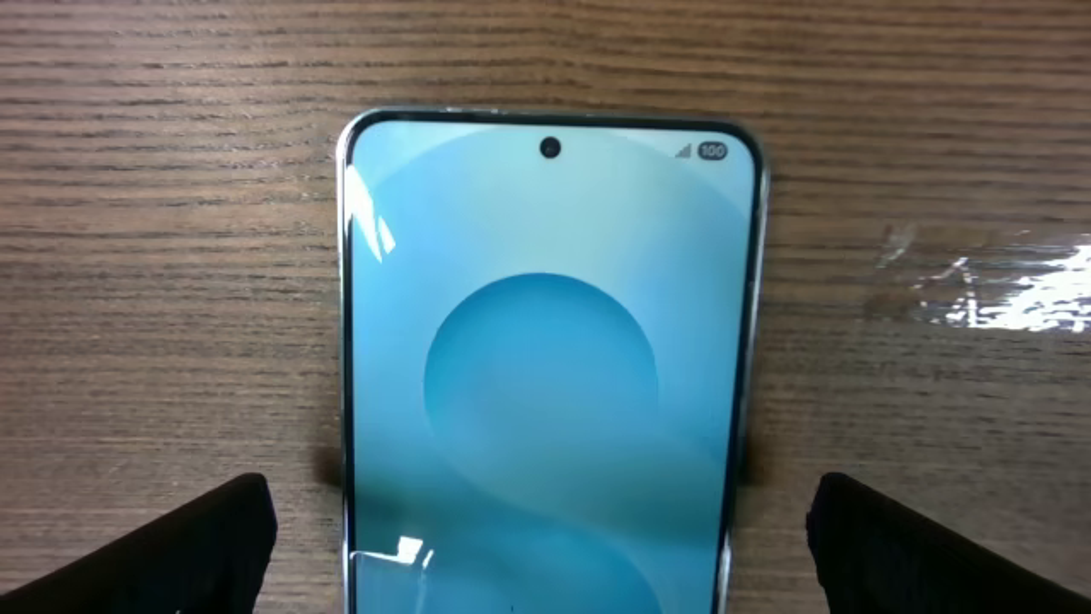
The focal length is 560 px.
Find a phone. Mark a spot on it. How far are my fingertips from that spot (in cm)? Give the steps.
Where the fingertips would meet: at (541, 503), depth ≈ 9.5 cm
Phone: at (551, 236), depth ≈ 9.4 cm
Forward = object depth − fingertip depth = 9.4 − 9.5 = -0.1 cm
Right of the fingertips ≈ 0.2 cm
Down from the fingertips ≈ -4.6 cm
Straight-line distance = √(forward² + right² + down²) = √((-0.1)² + 0.2² + (-4.6)²) = 4.6 cm
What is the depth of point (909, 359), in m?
0.101
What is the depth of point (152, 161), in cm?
9.9
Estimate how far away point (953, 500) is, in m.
0.104
